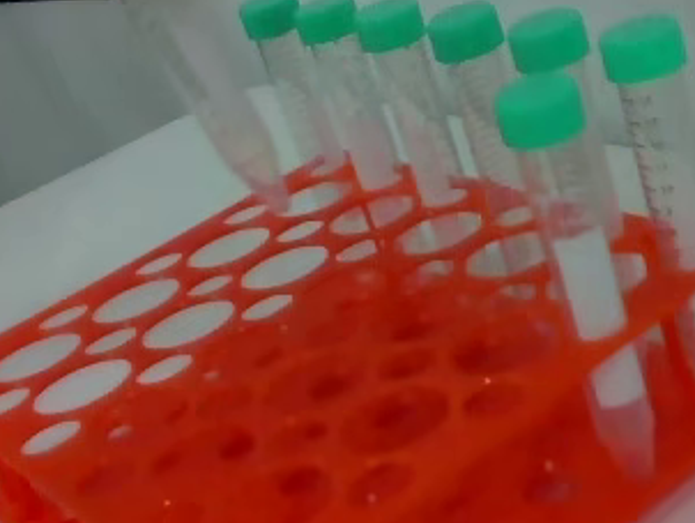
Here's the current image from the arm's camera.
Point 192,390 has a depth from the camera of 15.9 inches.
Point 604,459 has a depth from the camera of 15.1 inches.
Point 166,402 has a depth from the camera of 15.9 inches.
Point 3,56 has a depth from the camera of 43.5 inches.
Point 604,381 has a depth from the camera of 14.1 inches.
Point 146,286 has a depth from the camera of 19.0 inches.
